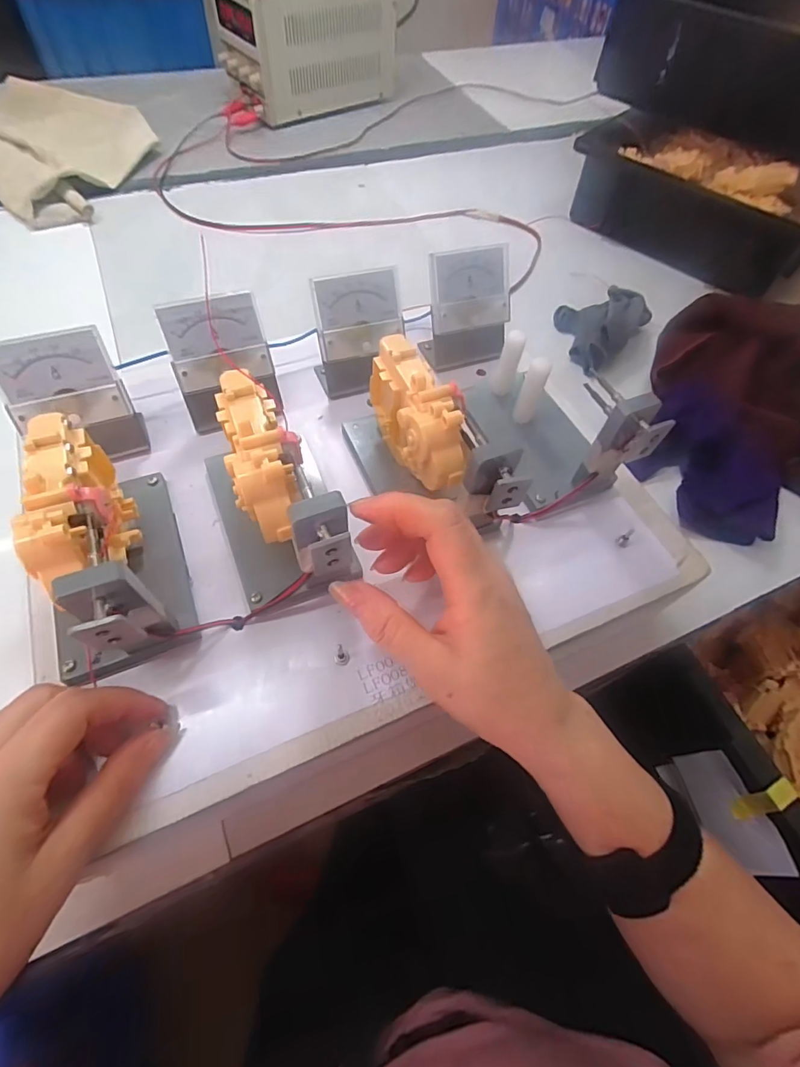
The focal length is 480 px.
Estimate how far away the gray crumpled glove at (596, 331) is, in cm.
52.8
